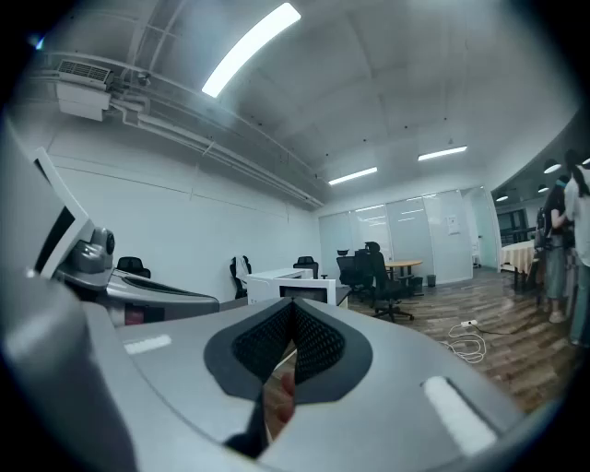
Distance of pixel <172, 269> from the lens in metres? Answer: 1.56
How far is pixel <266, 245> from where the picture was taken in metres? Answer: 3.08
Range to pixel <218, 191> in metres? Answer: 2.32
